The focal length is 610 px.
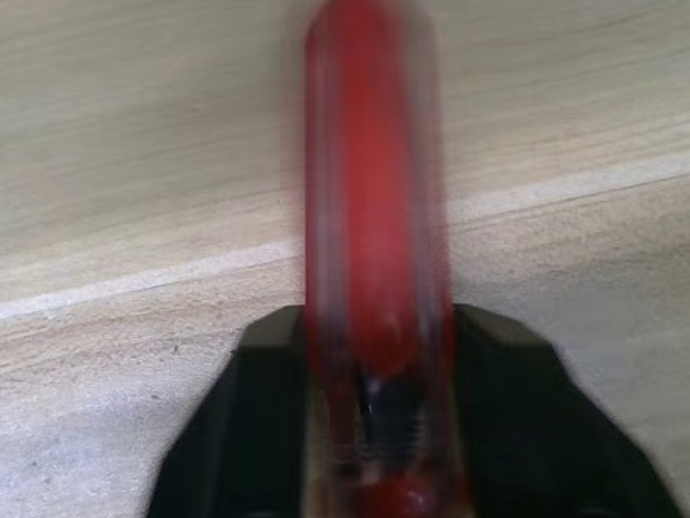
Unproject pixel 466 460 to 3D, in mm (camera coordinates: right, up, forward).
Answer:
(17, -28, 86)

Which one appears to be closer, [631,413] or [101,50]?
[631,413]

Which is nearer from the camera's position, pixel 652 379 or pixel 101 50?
pixel 652 379

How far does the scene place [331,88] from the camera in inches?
3.86

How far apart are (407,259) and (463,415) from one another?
24 mm

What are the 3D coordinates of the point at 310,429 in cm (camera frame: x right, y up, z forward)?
(-0.5, -2.6, 9.2)

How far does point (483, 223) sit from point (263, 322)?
4.4cm

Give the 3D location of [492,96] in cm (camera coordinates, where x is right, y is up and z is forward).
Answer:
(2.7, 3.0, 11.3)

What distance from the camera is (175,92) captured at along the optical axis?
11.8 centimetres

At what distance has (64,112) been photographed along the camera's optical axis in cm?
11.9

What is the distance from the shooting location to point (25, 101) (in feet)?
0.396

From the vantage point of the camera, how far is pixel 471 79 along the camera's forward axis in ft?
0.374

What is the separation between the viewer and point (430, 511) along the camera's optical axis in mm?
85

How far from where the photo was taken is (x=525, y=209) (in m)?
0.108

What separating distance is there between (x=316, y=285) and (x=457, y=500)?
38mm

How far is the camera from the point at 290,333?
84 mm

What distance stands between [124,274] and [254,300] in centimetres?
2.5

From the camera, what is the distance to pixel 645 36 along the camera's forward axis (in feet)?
0.369

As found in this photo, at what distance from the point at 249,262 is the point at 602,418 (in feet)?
0.210

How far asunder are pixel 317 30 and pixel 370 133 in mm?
28
